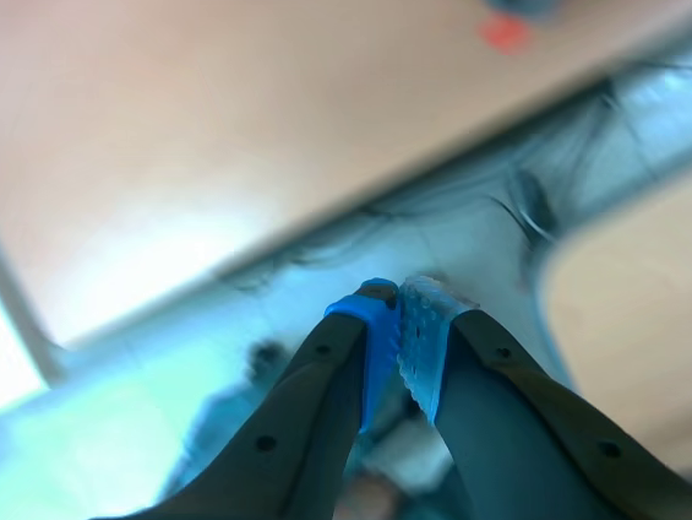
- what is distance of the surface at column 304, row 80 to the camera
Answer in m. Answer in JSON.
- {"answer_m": 0.356}
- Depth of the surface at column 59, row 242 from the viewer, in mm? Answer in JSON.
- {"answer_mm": 449}
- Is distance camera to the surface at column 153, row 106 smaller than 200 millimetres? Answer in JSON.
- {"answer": false}
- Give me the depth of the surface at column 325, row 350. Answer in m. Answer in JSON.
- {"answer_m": 0.094}
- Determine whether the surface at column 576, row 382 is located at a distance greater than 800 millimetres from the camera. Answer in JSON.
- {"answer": false}
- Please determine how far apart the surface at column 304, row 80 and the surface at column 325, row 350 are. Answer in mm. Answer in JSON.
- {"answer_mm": 302}
